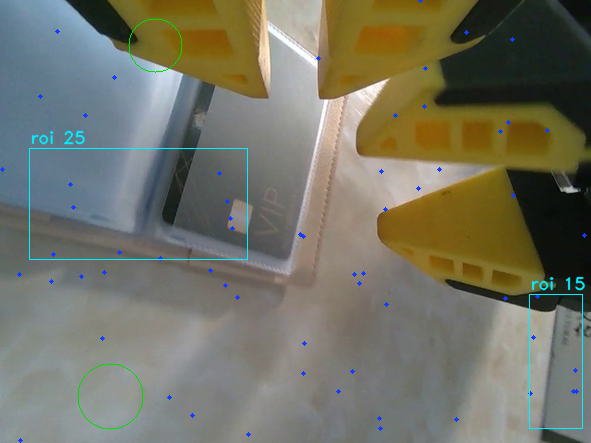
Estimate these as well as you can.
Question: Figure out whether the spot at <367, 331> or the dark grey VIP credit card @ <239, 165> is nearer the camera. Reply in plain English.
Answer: It's the dark grey VIP credit card @ <239, 165>.

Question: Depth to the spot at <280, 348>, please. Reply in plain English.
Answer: Looks like 6.1 inches.

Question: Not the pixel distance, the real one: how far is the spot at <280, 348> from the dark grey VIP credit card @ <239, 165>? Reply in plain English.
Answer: Estimated: 3.1 inches.

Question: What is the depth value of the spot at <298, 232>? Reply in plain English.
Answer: About 6.4 inches.

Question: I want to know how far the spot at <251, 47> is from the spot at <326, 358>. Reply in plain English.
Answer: They're about 5.8 inches apart.

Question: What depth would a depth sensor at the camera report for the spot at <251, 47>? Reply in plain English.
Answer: About 2.6 inches.

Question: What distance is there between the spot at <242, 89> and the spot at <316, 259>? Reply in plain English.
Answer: 4.0 inches or so.

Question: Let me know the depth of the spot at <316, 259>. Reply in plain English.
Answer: Somewhere near 6.7 inches.

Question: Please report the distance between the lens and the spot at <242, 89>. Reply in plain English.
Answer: Maybe 3.3 inches.

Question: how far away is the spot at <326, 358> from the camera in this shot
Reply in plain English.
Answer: Depth: 6.8 inches.

